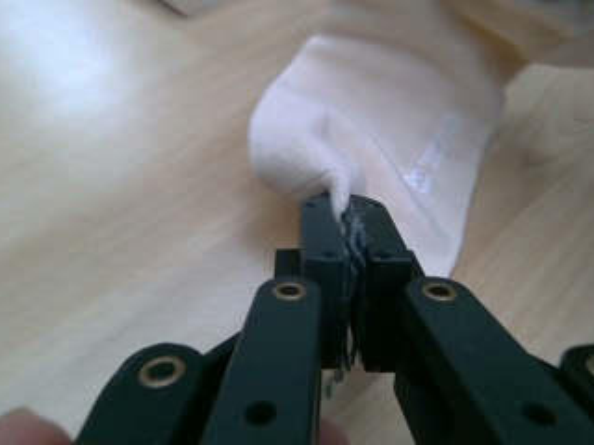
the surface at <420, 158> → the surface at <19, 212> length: 0.130 meters
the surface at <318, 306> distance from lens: 0.068 meters
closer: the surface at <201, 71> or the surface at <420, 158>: the surface at <420, 158>
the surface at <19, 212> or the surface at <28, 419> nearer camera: the surface at <28, 419>
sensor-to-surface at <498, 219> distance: 0.145 meters
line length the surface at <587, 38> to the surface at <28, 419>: 0.187 meters
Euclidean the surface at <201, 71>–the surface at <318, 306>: 0.134 meters
